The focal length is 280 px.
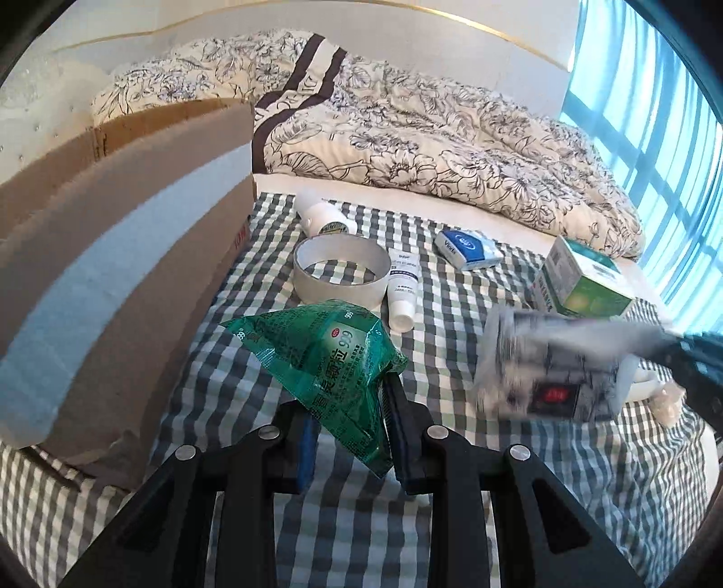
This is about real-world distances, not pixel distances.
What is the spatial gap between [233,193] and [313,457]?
7.67 inches

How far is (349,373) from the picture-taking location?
0.09 metres

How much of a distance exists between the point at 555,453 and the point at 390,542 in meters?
0.14

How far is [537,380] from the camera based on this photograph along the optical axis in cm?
12.6

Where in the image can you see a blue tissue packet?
[468,244]

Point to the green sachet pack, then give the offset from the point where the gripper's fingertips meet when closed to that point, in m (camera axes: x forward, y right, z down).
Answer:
[335,362], offset (-0.038, -0.005, -0.017)

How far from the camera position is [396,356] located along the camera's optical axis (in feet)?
0.37

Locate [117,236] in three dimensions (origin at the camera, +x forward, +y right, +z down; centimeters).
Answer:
(7.6, -9.0, -2.8)

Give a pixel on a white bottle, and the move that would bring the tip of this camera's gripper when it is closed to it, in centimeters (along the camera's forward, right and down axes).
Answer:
(323,217), offset (12.5, -2.6, -12.3)

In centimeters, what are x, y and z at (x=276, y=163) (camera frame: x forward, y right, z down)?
(41.8, -12.7, -24.9)

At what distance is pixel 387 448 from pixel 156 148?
157 millimetres

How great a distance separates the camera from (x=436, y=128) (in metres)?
0.54

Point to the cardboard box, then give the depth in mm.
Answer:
[113,281], 78 mm

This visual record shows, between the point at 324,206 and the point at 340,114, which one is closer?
the point at 324,206

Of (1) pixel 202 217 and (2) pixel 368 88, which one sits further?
(2) pixel 368 88

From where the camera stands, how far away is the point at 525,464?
2.28 inches

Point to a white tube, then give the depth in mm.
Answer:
(402, 290), 229 mm

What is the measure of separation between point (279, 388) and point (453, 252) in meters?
0.22

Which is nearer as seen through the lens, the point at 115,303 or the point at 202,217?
the point at 115,303

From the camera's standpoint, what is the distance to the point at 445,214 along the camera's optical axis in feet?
1.27

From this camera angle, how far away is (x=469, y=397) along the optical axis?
0.18 m

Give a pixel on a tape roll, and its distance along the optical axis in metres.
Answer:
(341, 269), 0.260 metres

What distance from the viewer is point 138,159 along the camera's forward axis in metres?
0.08
